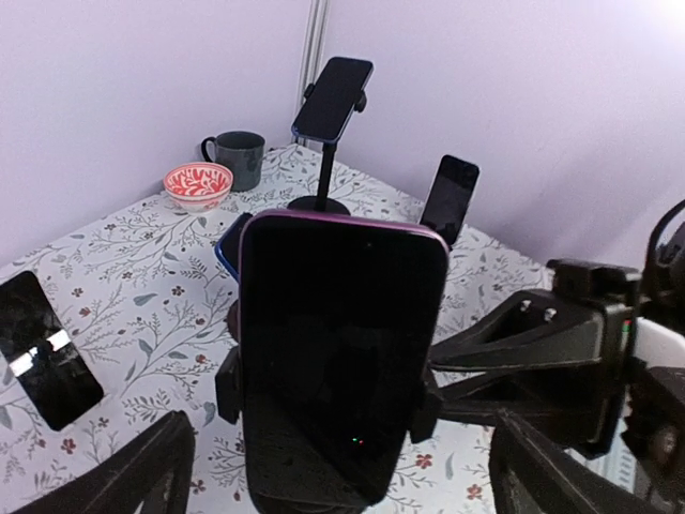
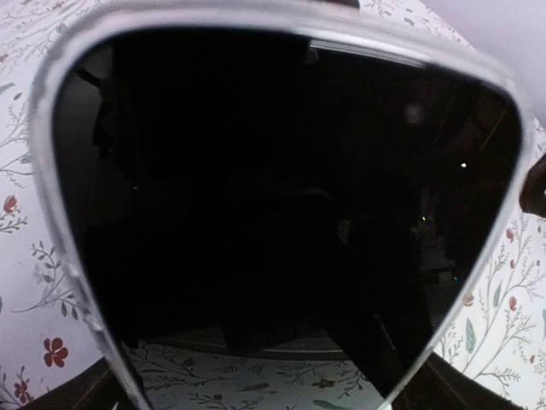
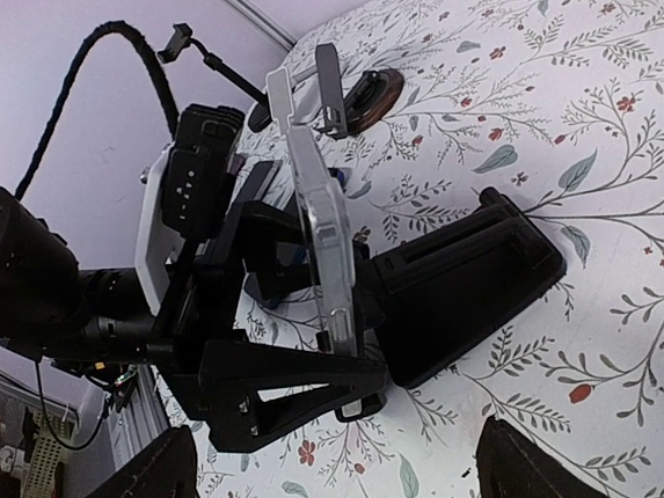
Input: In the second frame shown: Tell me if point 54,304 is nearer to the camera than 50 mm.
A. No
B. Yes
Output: A. No
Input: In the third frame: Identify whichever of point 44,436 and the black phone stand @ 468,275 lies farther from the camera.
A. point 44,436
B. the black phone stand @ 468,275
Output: A. point 44,436
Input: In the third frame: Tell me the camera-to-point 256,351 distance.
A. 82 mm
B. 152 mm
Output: B. 152 mm
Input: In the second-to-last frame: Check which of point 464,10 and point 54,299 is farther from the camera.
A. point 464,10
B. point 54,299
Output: A. point 464,10
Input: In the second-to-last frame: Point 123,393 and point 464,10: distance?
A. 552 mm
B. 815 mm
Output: A. 552 mm
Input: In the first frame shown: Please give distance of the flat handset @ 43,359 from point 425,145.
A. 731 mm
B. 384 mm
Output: A. 731 mm
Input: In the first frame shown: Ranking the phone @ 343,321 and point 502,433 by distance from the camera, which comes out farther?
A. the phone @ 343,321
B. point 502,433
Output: A. the phone @ 343,321
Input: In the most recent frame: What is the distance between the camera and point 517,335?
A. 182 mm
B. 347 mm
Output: A. 182 mm
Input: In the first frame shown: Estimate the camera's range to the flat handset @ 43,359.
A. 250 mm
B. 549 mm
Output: A. 250 mm
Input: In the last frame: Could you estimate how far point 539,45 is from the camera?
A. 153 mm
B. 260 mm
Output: B. 260 mm
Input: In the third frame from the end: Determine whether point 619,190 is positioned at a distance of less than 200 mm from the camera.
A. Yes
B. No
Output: B. No
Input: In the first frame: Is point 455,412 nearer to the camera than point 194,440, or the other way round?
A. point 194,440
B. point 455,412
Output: A. point 194,440
